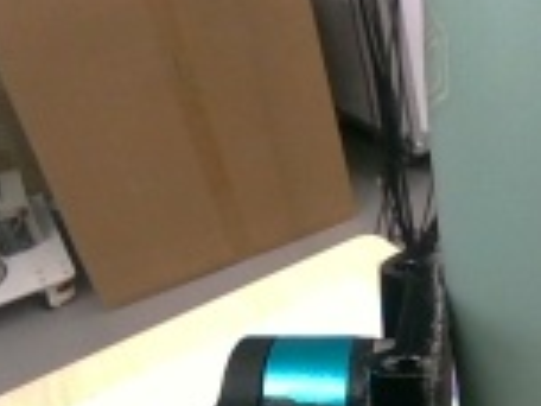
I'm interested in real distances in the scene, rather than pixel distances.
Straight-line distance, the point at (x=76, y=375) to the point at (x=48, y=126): 1.29 m.
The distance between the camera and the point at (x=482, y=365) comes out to 0.09 m.
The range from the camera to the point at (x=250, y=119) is 2.10 m.
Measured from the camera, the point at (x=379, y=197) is 2.35 m away.
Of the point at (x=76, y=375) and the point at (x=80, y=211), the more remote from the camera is the point at (x=80, y=211).
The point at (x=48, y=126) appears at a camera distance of 1.97 m.
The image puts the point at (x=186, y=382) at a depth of 0.69 m.
